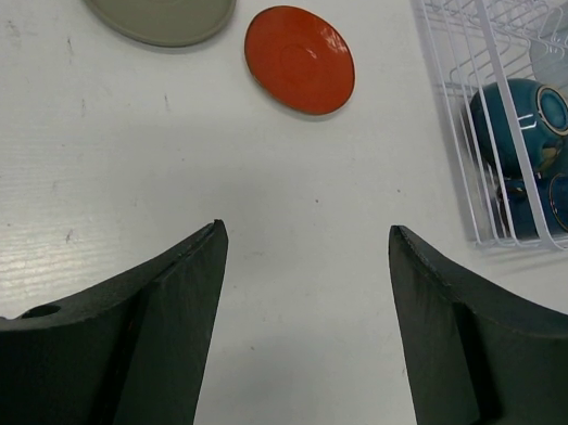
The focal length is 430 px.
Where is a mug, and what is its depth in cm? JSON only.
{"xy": [545, 118], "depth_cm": 45.3}
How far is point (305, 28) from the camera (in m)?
0.444
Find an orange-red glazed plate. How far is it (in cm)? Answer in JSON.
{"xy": [299, 59], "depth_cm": 43.4}
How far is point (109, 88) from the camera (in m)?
0.350
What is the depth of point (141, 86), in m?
0.363
